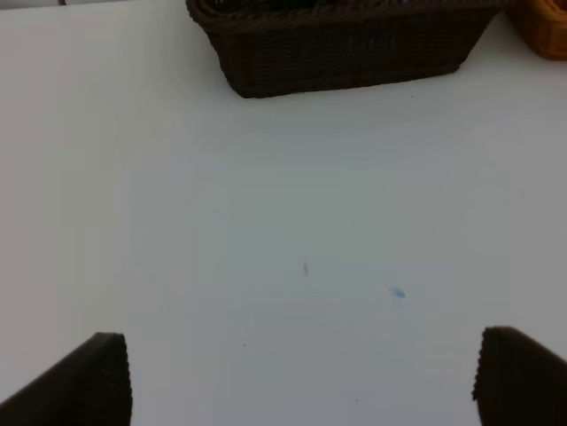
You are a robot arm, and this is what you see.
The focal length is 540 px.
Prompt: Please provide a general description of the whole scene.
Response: A pale, mostly empty surface with a few small bluish marks fills most of the view. A dark brown woven basket stands along the top edge, and part of a lighter orange-brown basket is visible in the upper right corner. Two dark gripper fingers extend into the view from the lower left and lower right corners.

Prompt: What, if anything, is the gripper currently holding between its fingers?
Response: Nothing; it is empty.

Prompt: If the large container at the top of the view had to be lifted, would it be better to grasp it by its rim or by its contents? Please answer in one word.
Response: Rim

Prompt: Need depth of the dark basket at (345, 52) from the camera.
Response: About 20.2 inches

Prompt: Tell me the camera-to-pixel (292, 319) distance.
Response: About 15.5 inches

